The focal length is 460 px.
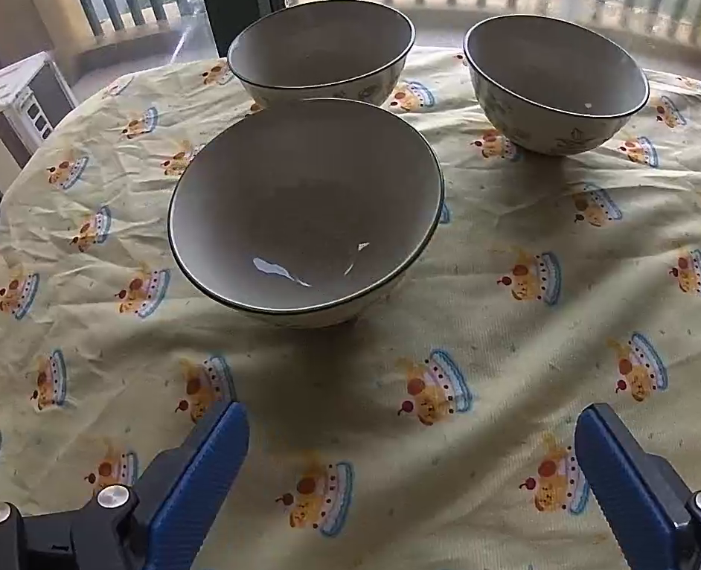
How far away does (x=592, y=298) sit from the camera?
234 millimetres

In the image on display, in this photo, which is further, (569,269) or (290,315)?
(569,269)

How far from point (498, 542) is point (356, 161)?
20.2cm

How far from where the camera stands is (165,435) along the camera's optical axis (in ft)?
0.722

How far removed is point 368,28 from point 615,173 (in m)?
0.212

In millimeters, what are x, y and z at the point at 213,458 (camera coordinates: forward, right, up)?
(91, -31, -37)

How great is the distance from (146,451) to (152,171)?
0.209 metres

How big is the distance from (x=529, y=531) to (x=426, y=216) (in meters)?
0.153

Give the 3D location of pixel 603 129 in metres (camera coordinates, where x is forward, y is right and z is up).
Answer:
(0.228, 0.146, 0.092)

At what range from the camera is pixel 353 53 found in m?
0.313

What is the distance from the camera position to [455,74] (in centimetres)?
34.8

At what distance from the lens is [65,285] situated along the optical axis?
27.6 centimetres

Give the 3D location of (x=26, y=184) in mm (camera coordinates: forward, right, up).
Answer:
(314, -282, 83)

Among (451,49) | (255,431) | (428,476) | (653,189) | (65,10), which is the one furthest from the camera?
(65,10)

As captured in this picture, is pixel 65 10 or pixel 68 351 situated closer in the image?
pixel 68 351

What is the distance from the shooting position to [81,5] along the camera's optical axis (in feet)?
5.770

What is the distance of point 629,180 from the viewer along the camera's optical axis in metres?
0.277

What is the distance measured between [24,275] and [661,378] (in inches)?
16.75

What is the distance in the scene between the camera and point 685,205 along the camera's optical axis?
0.863 feet

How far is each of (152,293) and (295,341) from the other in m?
0.100

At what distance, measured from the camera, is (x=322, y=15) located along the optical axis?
310mm

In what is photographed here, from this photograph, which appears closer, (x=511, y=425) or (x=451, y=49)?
(x=511, y=425)

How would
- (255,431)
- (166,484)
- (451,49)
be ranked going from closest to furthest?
(166,484), (255,431), (451,49)
